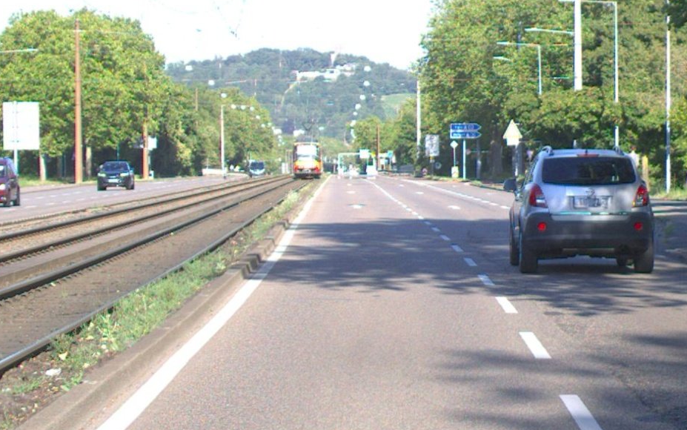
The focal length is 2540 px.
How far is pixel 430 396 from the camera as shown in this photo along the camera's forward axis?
55.1 feet

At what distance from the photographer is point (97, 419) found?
552 inches

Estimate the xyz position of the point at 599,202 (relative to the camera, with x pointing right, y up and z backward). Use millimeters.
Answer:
(3369, 162, -33245)

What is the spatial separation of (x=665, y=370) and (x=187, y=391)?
156 inches

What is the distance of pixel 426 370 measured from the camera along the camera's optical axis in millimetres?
18898

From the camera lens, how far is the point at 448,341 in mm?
22155

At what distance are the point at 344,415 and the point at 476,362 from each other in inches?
170

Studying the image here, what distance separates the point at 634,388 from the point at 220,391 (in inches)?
113

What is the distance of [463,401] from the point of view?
16.5 metres

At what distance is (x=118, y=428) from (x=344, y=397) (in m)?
2.32

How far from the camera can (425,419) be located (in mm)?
15426

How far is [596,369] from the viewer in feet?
62.4

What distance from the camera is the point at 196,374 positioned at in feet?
60.4

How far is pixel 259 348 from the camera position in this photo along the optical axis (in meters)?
20.9

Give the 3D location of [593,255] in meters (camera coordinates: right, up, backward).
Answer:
(3.29, -0.53, -33.38)

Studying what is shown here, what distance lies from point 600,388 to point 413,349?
371 centimetres

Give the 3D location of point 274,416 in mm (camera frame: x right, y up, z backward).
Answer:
(-419, -1215, -15466)

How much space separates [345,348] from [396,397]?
4.31m
